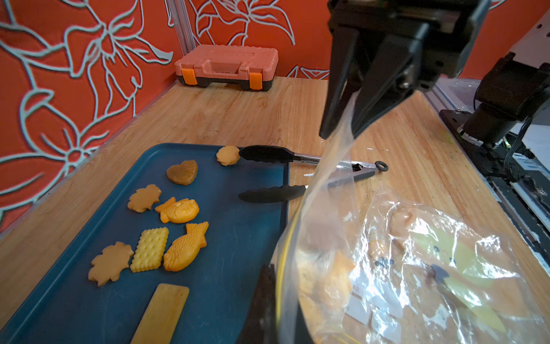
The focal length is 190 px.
[request] Is the blue tray near (x=238, y=268) nearer the camera than the surface at (x=480, y=173) is? (Y/N)
[reply] Y
[request] Distance between the surface at (x=191, y=221) and the blue tray near (x=238, y=268) please
I need it in mm. A rough figure will do.
[reply] Estimated: 96 mm.
[request] Find the depth of the surface at (x=396, y=156). I need it in mm. A rough figure will do.
[reply] Depth: 373 mm.
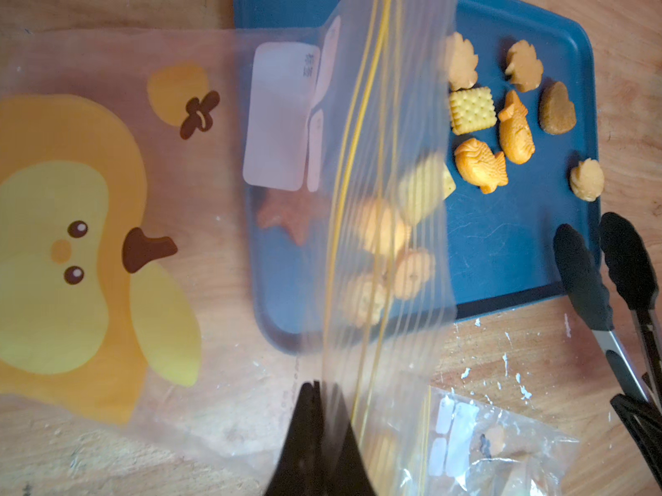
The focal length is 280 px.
[request] Is the surface at (x=464, y=285) nearer the camera than the surface at (x=159, y=36) is? (Y/N)
[reply] N
[request] Distance between the surface at (x=255, y=339) and the resealable bag near (x=197, y=193) please
I need it in mm. A rough figure will do.
[reply] Estimated: 96 mm.
[request] Find the depth of the resealable bag near (x=197, y=193). I need it in mm. A rough figure will do.
[reply] Depth: 169 mm.
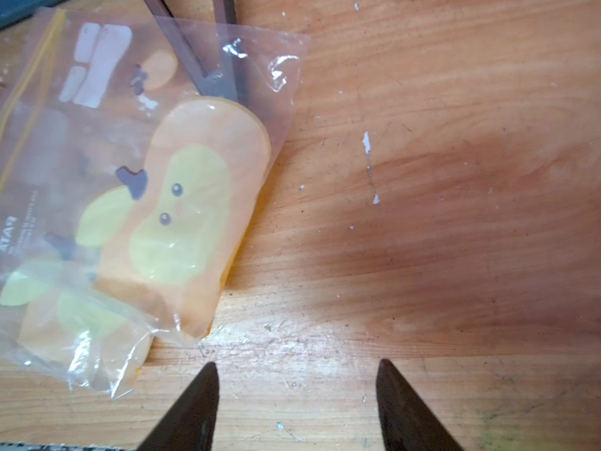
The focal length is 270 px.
[request] Is the surface at (x=454, y=255) nearer the camera than the surface at (x=77, y=116) is? (Y/N)
[reply] Y
[request] Distance between the bags near (x=182, y=204) and the surface at (x=496, y=90) please
I need it in mm. A rough figure will do.
[reply] Estimated: 194 mm.
[request] Find the depth of the bags near (x=182, y=204). I need it in mm. A rough figure will do.
[reply] Depth: 161 mm.
